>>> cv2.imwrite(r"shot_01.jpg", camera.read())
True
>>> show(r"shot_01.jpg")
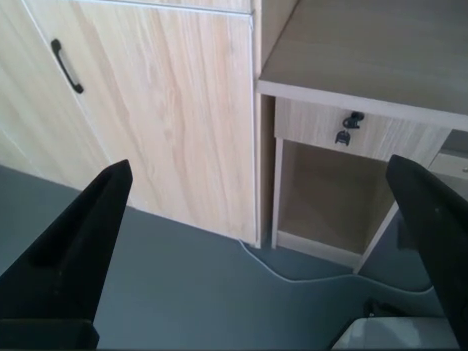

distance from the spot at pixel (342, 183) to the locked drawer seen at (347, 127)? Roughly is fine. 584 mm.
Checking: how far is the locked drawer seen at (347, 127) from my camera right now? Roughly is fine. 565 mm.
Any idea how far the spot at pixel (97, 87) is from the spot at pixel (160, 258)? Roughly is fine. 635 mm.
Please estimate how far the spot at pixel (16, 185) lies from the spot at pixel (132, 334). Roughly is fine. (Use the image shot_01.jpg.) 855 mm.
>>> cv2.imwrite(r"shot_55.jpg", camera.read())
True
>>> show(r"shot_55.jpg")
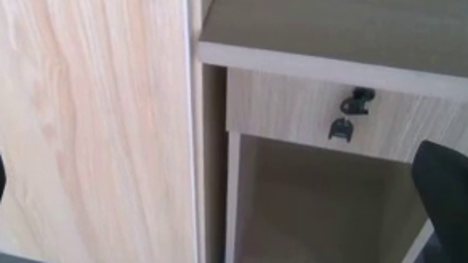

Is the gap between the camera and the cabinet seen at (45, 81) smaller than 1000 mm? Yes.
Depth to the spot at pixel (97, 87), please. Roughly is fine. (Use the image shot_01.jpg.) 711 mm.
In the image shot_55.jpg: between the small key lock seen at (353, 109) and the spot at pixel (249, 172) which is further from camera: The spot at pixel (249, 172).
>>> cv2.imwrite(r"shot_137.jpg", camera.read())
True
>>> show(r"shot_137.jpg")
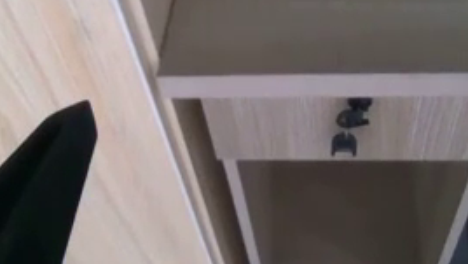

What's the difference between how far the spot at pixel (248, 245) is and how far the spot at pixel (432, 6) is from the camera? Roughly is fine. 275 mm.
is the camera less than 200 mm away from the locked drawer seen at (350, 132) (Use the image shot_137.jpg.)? No.
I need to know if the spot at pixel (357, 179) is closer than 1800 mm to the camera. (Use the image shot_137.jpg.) Yes.
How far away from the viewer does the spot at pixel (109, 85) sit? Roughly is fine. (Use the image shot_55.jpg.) 616 mm.
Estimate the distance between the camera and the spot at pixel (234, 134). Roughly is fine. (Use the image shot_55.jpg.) 674 mm.
